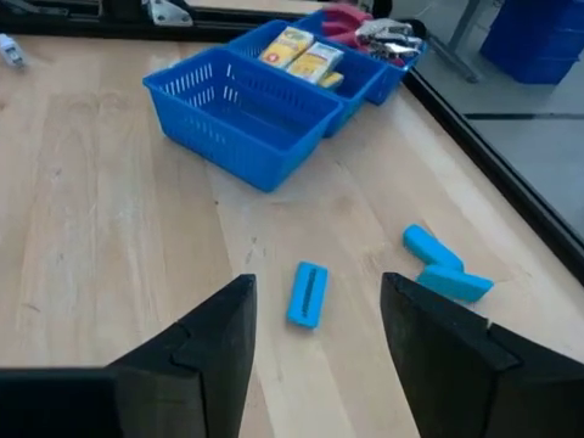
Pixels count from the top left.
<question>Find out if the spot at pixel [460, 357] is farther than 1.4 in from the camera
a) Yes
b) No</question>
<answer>a)</answer>
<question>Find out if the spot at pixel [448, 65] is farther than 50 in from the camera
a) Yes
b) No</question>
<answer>a)</answer>
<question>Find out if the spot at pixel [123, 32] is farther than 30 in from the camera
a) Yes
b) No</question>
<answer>b)</answer>
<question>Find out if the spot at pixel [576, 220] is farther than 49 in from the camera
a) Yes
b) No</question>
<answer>a)</answer>
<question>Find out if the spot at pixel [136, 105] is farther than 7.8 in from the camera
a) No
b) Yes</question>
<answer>b)</answer>
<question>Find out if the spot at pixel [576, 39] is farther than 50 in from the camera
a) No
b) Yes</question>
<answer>b)</answer>
